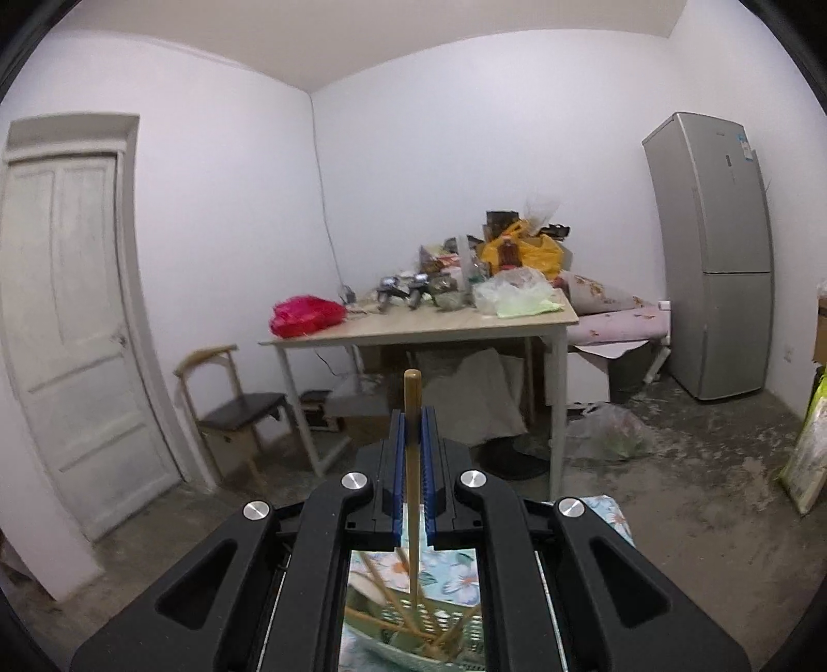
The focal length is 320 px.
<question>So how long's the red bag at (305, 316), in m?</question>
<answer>Maybe 0.327 metres.</answer>
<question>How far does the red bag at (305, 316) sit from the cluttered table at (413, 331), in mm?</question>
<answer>Close to 464 millimetres.</answer>
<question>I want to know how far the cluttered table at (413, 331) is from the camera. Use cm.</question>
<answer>Roughly 100.0 centimetres from the viewpoint.</answer>
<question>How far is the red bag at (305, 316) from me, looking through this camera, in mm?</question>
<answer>I'd estimate 1189 millimetres.</answer>
